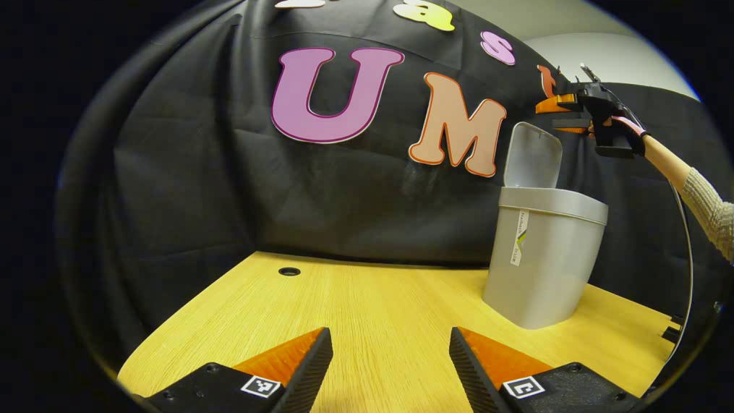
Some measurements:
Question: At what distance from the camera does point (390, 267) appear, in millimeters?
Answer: 645

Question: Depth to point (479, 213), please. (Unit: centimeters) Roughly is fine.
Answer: 63

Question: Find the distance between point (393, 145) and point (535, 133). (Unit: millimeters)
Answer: 344

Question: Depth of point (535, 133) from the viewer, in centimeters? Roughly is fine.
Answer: 40

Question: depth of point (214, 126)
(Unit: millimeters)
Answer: 445

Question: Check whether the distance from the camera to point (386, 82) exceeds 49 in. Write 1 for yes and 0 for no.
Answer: 0

